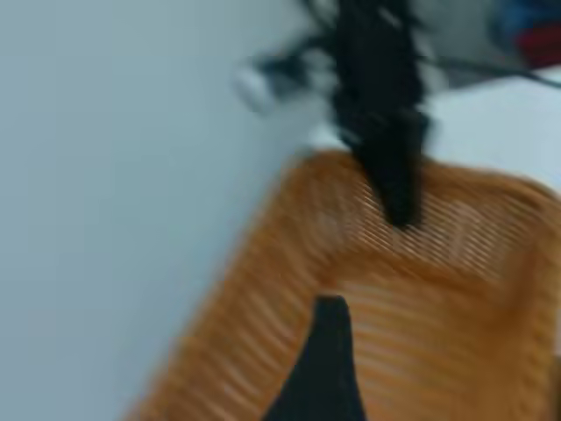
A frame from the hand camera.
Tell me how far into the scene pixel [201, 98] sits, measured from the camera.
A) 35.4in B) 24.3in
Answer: B
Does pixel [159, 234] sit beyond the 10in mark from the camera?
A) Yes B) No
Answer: A
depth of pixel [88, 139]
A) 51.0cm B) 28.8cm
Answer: A
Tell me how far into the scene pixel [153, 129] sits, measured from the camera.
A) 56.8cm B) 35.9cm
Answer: A
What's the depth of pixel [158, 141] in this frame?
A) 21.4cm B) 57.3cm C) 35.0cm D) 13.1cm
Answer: B
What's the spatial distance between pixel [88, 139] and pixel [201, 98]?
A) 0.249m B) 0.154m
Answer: B
